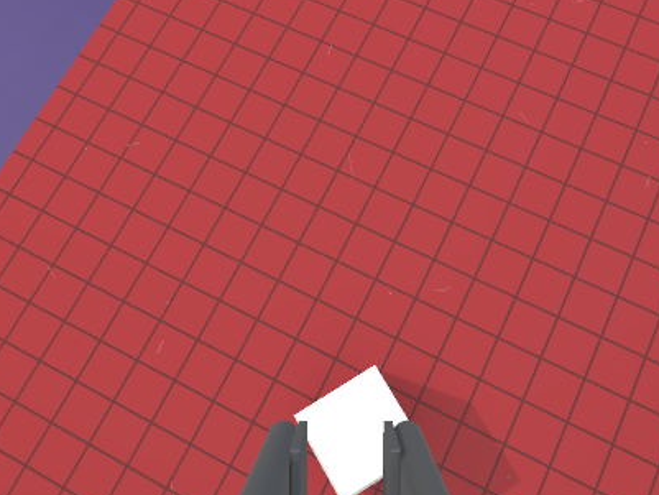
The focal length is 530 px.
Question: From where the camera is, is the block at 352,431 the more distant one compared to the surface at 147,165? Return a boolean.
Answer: False

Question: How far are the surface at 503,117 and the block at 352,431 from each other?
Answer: About 15.1 centimetres.

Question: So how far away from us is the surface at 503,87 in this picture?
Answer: About 23.7 centimetres.

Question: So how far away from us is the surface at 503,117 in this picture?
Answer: About 23.3 centimetres.

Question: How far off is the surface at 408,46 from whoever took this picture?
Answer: About 24.7 centimetres.

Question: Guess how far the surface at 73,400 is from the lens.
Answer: About 21.9 centimetres.

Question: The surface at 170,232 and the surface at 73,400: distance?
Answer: About 7.9 centimetres.

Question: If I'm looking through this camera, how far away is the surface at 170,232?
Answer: About 23.4 centimetres.

